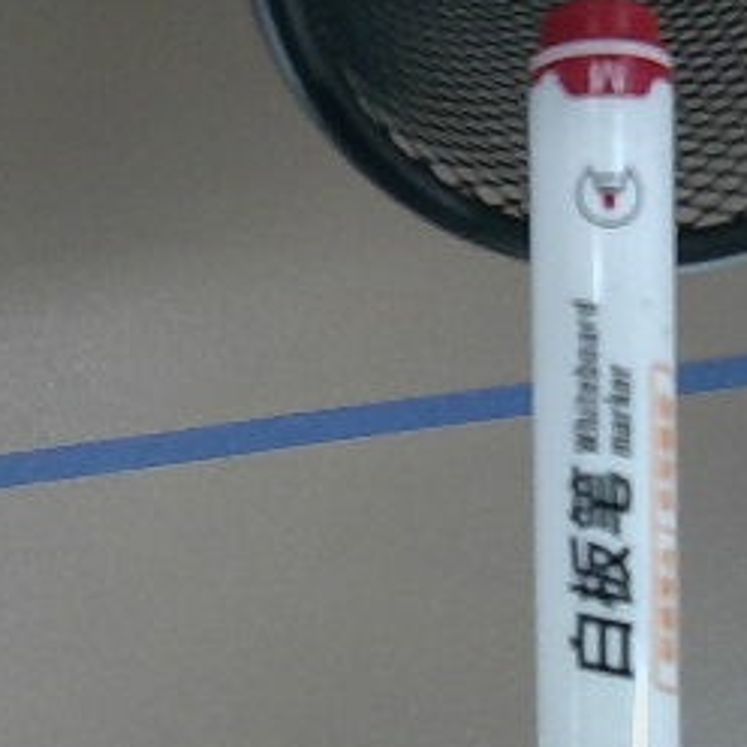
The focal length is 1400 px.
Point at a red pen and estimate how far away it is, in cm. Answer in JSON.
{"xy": [606, 570], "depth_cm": 13.6}
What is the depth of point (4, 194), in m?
0.274
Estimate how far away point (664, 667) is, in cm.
13.8
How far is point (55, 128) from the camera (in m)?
0.265
